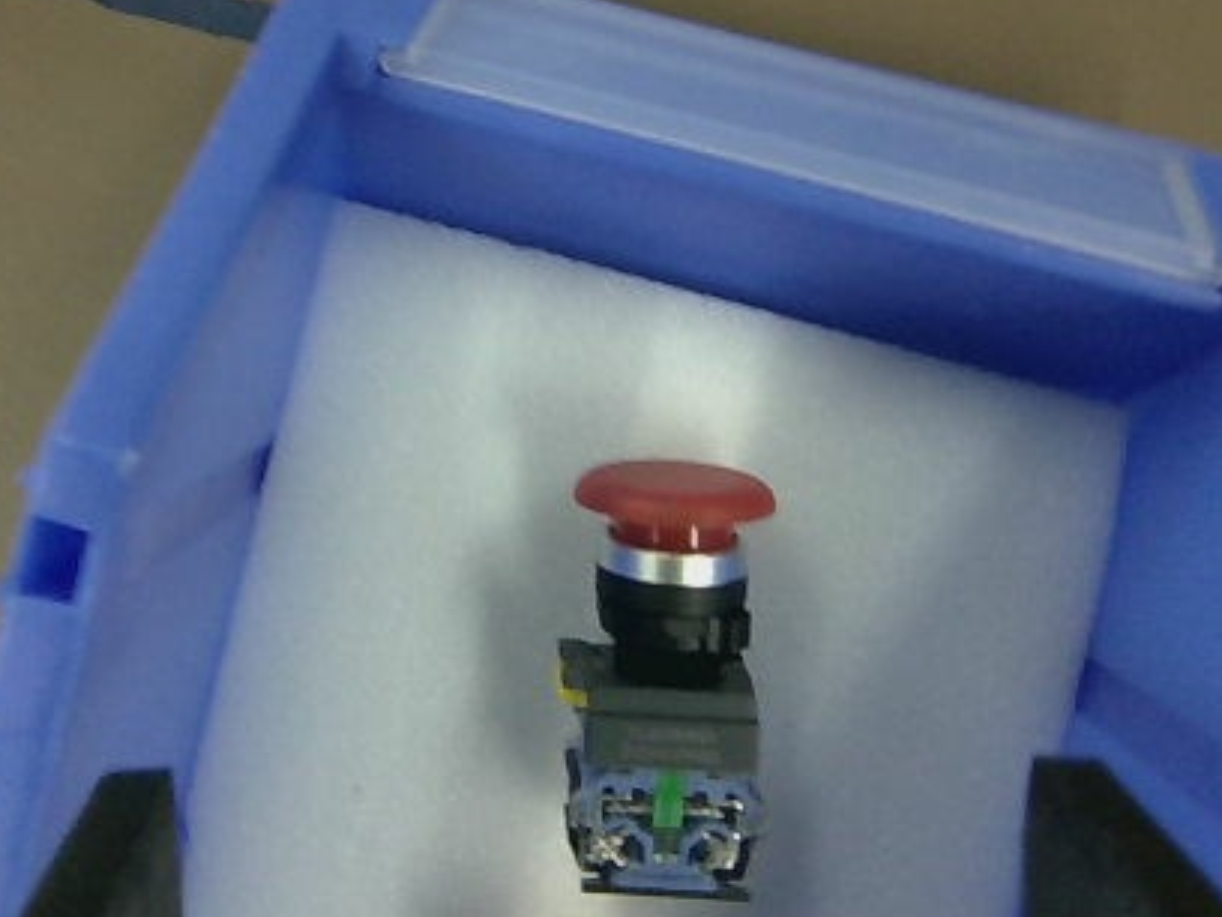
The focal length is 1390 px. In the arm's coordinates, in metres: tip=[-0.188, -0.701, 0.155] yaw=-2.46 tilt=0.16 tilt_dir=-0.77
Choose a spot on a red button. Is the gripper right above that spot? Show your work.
Red button: pixel (660, 504)
Going straight down, the gripper lands at: (565, 605)
Offset right in the image ≈ 0.017 m
Offset up in the image ≈ 0.025 m
Image right, in the arm's axes = (cos(yaw), sin(yaw)) = (cos(-2.46), sin(-2.46)) = (-0.777, -0.630)
Image up, in the arm's axes = (-sin(yaw), cos(yaw)) = (0.630, -0.777)
Move = offset right * image right + offset up * image up = 0.017 * (-0.777, -0.630) + 0.025 * (0.630, -0.777) = (0.003, -0.030) m
New position = tip + move = (-0.188, -0.701) + (0.003, -0.030) = (-0.185, -0.731) m
Distance to move = sqrt(0.003^2 + (-0.030)^2) = 0.030 m
Lined up (within 0.02 m)? 0.030 >= 0.02, so no
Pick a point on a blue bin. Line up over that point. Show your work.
Blue bin: pixel (1160, 280)
Going straight down, the gripper lands at: (565, 605)
Offset right in the image ≈ 0.107 m
Offset up in the image ≈ 0.062 m
Image right, in the arm's axes = (cos(yaw), sin(yaw)) = (cos(-2.46), sin(-2.46)) = (-0.777, -0.630)
Image up, in the arm's axes = (-sin(yaw), cos(yaw)) = (0.630, -0.777)
Move = offset right * image right + offset up * image up = 0.107 * (-0.777, -0.630) + 0.062 * (0.630, -0.777) = (-0.044, -0.116) m
New position = tip + move = (-0.188, -0.701) + (-0.044, -0.116) = (-0.232, -0.817) m
Distance to move = sqrt((-0.044)^2 + (-0.116)^2) = 0.124 m
Lined up already (within 0.02 m)? 0.124 >= 0.02, so no
